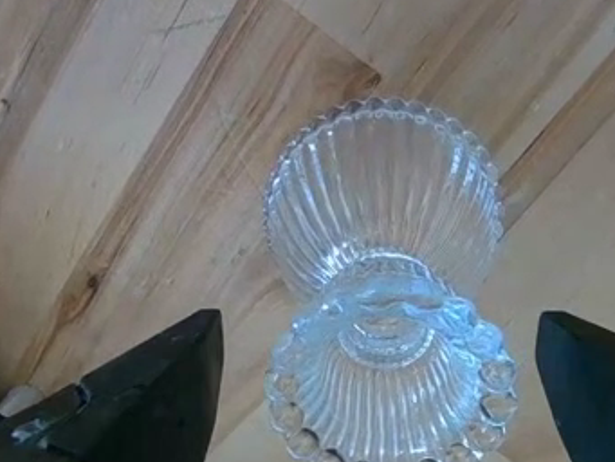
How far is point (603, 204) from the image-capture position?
6.50 inches

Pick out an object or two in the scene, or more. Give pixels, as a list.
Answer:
- clear glass candle stick holder [386,221]

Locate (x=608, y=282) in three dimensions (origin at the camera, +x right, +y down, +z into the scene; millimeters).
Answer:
(91, 16, 173)

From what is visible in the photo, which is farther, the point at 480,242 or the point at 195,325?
the point at 480,242

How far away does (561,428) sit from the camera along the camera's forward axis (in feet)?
0.309

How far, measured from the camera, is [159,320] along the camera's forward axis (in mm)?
195

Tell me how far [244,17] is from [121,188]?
0.064m

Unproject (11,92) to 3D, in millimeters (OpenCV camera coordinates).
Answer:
(-87, -40, 174)

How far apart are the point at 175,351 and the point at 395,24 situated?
0.109 meters

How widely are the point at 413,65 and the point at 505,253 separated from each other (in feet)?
0.203

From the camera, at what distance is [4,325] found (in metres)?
0.203

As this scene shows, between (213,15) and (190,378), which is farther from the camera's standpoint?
(213,15)

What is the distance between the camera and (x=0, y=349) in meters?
0.207

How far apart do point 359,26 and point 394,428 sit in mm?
106

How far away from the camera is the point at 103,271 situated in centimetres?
19.1

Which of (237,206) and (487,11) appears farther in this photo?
(237,206)

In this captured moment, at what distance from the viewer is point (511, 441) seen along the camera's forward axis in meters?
0.196

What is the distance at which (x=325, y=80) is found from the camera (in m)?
0.162
